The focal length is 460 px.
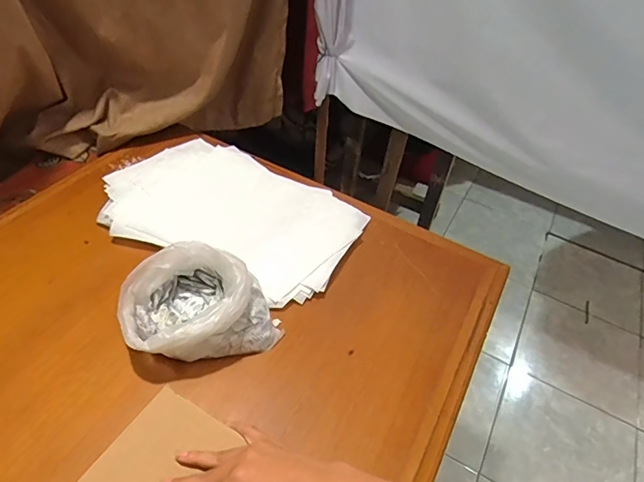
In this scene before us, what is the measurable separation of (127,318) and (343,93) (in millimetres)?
852

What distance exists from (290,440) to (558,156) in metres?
0.878

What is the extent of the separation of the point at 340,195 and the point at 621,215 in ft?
2.145

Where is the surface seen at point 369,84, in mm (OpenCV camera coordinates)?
(122, -401, 1172)

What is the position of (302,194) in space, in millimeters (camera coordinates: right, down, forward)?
(-37, -89, 868)

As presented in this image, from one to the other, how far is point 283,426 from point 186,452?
0.502 ft

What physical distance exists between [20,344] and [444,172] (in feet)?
4.784

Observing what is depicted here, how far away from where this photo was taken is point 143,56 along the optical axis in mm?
881

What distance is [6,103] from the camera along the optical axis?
763 millimetres

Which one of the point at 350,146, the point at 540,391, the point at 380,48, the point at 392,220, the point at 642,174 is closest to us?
the point at 392,220

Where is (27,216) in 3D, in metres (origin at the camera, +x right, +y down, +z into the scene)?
(-0.498, -0.042, 0.772)

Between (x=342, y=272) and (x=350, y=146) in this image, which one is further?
(x=350, y=146)

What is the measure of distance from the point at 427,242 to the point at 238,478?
1.792ft

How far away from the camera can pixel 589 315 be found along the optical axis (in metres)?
1.792

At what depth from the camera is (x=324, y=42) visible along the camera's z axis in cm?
113.8

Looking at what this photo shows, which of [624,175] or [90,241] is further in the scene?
[624,175]

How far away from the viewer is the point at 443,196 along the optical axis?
2.050 m

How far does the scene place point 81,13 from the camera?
800mm

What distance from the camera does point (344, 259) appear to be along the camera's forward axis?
77.5 centimetres

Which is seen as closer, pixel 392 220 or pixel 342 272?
pixel 342 272

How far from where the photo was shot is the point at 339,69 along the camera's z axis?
3.861 ft

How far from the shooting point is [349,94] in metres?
1.208

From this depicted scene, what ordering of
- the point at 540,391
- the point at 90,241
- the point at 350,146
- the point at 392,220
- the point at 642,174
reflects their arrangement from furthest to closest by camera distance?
1. the point at 350,146
2. the point at 540,391
3. the point at 642,174
4. the point at 392,220
5. the point at 90,241
